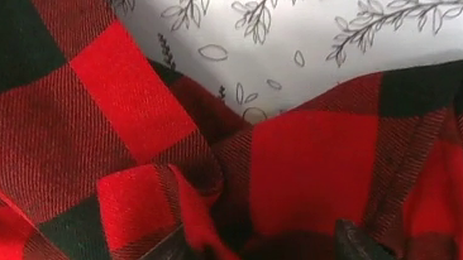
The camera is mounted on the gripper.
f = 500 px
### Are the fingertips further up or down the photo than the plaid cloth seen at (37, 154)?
Down.

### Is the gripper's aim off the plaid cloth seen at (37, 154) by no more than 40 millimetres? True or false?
False.

